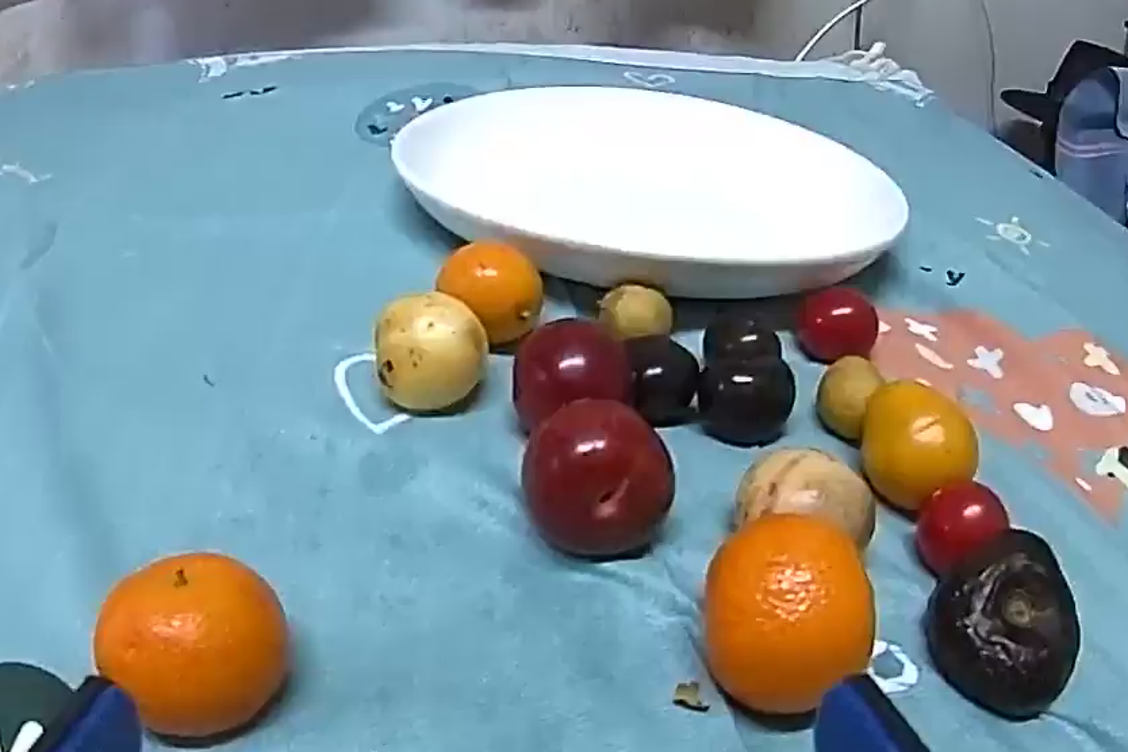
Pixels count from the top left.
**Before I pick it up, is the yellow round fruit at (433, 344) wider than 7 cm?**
nope

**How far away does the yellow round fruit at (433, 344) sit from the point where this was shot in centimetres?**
26 cm

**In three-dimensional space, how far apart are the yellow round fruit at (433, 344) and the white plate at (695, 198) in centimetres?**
23 cm

